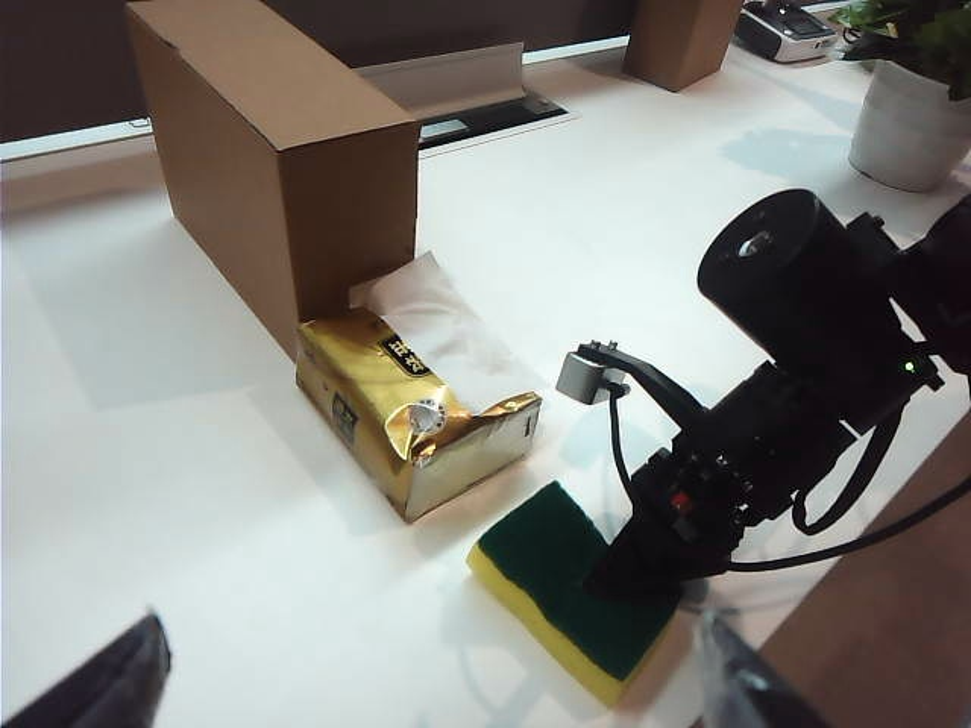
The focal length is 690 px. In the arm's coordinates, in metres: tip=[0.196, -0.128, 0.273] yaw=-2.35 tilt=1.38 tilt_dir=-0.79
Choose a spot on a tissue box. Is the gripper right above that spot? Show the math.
Tissue box: pixel (399, 417)
Going straight down, the gripper lands: below the image
Error right in the image ≈ -0.035 m
Error up in the image ≈ 0.233 m
Image right, in the arm's axes = (cos(yaw), sin(yaw)) = (cos(-2.35), sin(-2.35)) = (-0.703, -0.711)
Image up, in the arm's axes = (-sin(yaw), cos(yaw)) = (0.711, -0.703)
Move = error right · image right + error up · image up = -0.035 · (-0.703, -0.711) + 0.233 · (0.711, -0.703) = (0.190, -0.139) m
Goal = tip + move = (0.196, -0.128) + (0.190, -0.139) = (0.386, -0.267) m
Length of the move = √(0.190² + (-0.139)²) = 0.235 m
Lined up (within 0.02 m)? 0.235 ≥ 0.02, so no
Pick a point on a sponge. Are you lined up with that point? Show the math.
Sponge: pixel (534, 560)
Going straight down, the gripper lands: below the image
Error right in the image ≈ 0.045 m
Error up in the image ≈ 0.169 m
Image right, in the arm's axes = (cos(yaw), sin(yaw)) = (cos(-2.35), sin(-2.35)) = (-0.703, -0.711)
Image up, in the arm's axes = (-sin(yaw), cos(yaw)) = (0.711, -0.703)
Move = error right · image right + error up · image up = 0.045 · (-0.703, -0.711) + 0.169 · (0.711, -0.703) = (0.089, -0.151) m
Goal = tip + move = (0.196, -0.128) + (0.089, -0.151) = (0.285, -0.279) m
Length of the move = √(0.089² + (-0.151)²) = 0.175 m
Lined up (within 0.02 m)? 0.175 ≥ 0.02, so no
